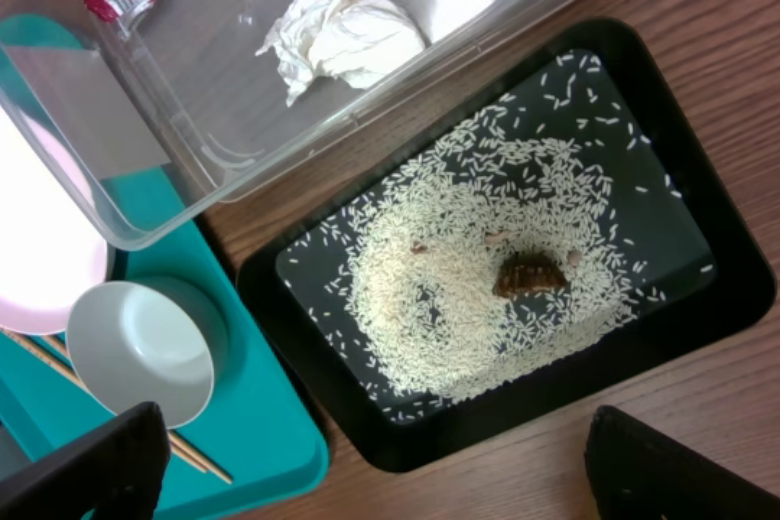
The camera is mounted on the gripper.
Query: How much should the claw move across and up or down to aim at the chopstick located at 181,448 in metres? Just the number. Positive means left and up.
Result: [0.174, -0.257]
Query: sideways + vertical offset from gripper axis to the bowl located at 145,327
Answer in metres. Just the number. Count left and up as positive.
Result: [0.189, -0.139]
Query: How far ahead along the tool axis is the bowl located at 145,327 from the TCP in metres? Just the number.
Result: 0.251
